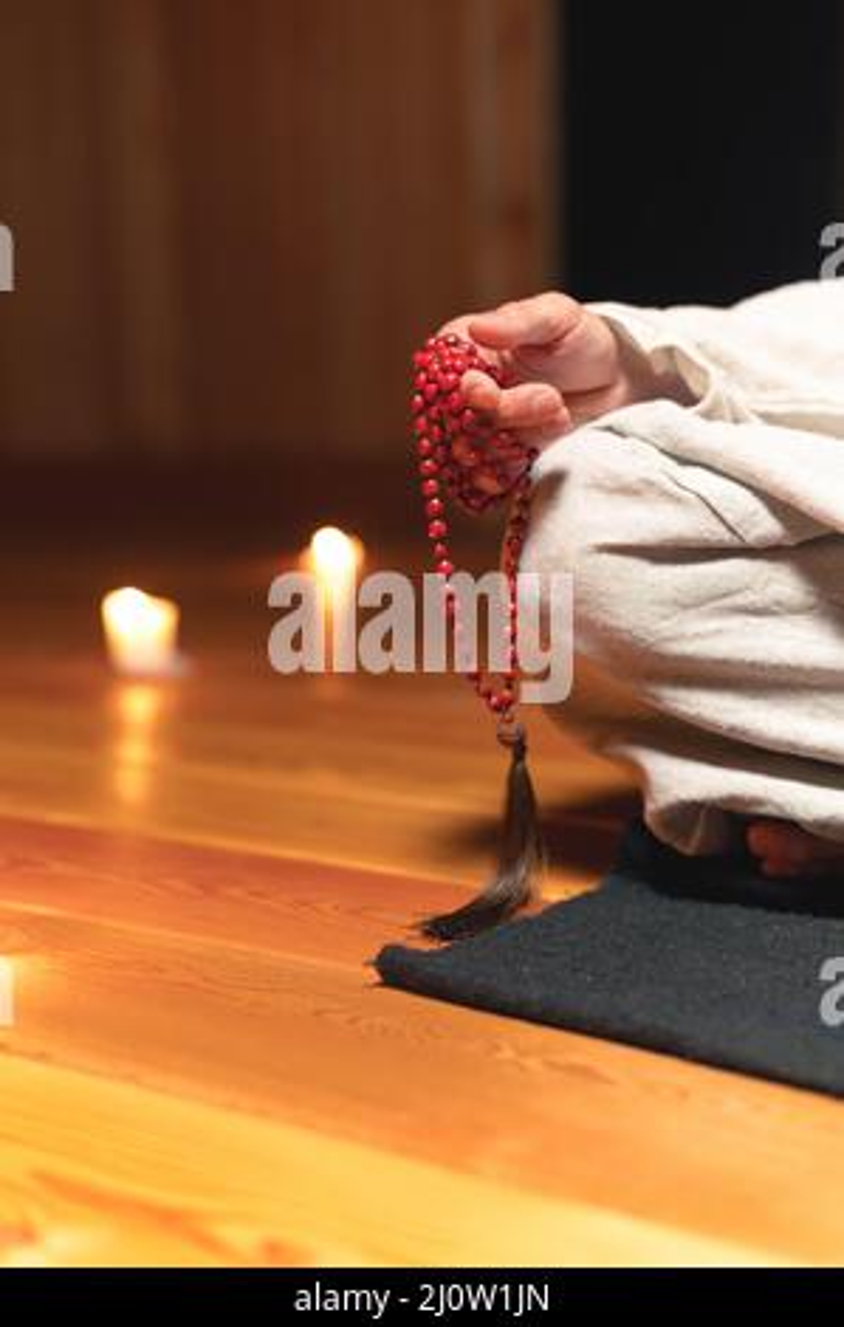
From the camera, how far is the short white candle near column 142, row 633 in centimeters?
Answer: 241 cm or so.
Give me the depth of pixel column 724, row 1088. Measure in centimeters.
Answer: Its depth is about 148 cm.
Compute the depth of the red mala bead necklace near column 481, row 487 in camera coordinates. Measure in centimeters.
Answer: It's roughly 170 cm from the lens.
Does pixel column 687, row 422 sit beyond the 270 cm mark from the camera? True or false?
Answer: false
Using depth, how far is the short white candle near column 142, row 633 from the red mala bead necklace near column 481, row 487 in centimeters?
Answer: I'd say 75 cm.
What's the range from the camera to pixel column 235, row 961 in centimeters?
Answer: 164 cm, roughly.
